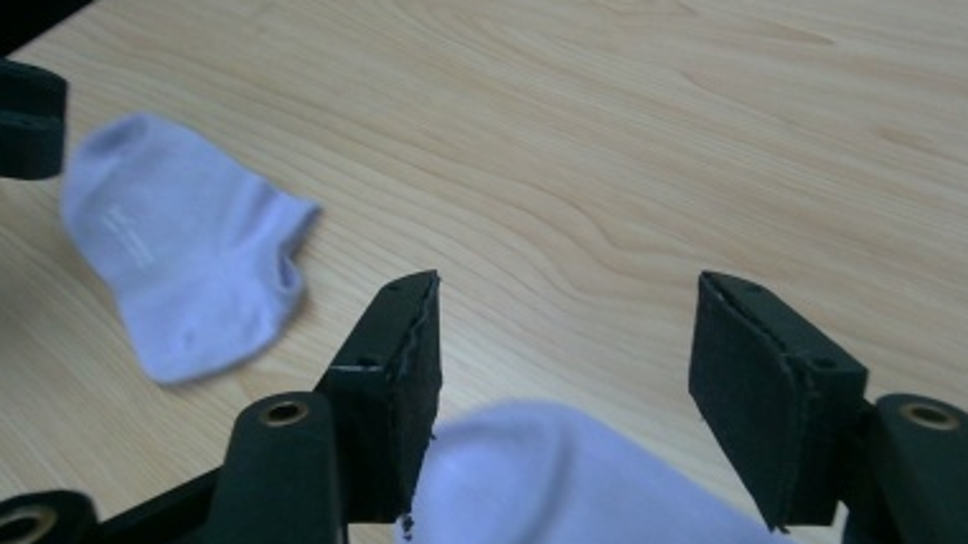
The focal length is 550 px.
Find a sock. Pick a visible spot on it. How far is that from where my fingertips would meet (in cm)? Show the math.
Where the fingertips would meet: at (563, 308), depth ≈ 11.2 cm
Sock: at (186, 230), depth ≈ 25.2 cm
Ahead = object depth − fingertip depth = 25.2 − 11.2 = 14.0 cm
Right of the fingertips ≈ -16.2 cm
Down from the fingertips ≈ -2.8 cm
Distance = √(ahead² + right² + down²) = √(14.0² + (-16.2)² + (-2.8)²) = 21.6 cm
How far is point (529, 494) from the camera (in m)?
0.172
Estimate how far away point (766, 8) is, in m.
0.292
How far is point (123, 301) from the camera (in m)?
0.242
